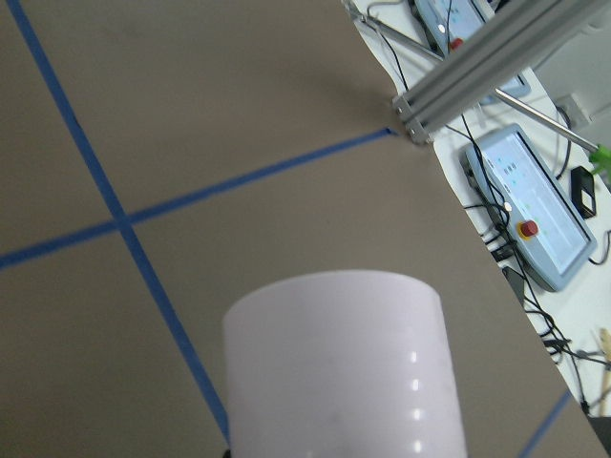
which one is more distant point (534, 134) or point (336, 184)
point (534, 134)
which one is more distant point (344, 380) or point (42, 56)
point (42, 56)
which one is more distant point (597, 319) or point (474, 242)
point (597, 319)
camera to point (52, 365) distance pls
11.5 in
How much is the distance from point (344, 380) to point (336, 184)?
14.9 in
